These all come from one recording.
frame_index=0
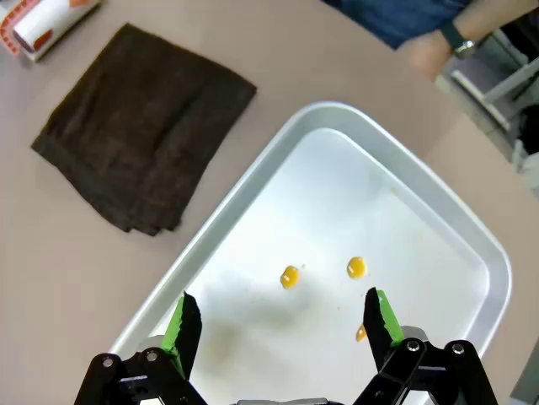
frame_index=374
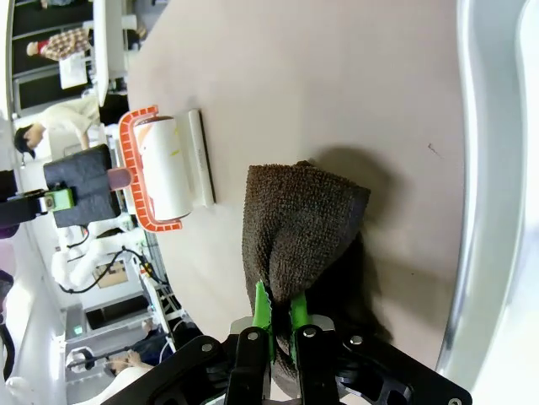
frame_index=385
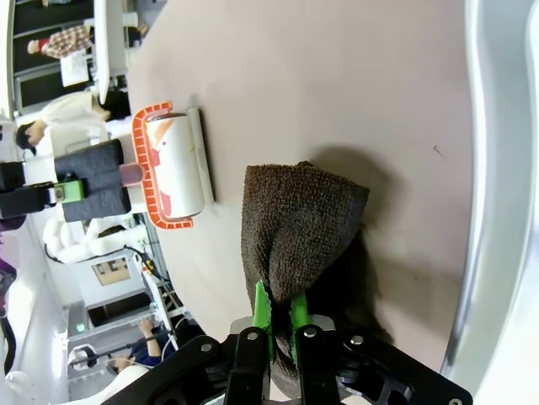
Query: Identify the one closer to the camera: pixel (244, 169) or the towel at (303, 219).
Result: The towel at (303, 219).
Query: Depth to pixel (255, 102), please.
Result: 223 millimetres.
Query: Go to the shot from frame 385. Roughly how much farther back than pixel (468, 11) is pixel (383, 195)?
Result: 85 millimetres.
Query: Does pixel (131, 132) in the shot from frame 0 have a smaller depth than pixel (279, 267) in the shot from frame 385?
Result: Nope.
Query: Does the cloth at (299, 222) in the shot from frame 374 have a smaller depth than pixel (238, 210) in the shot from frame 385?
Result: Yep.
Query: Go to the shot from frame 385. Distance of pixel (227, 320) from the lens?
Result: 437 millimetres.
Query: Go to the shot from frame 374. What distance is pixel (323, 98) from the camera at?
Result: 168 millimetres.
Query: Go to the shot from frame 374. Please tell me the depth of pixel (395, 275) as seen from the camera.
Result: 156 millimetres.
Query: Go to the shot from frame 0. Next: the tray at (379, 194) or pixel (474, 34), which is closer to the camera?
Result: The tray at (379, 194).
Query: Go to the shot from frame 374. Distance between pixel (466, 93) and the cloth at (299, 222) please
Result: 79 millimetres.
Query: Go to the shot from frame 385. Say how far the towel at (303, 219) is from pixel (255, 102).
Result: 133 millimetres.
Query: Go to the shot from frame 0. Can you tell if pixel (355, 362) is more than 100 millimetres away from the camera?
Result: Yep.
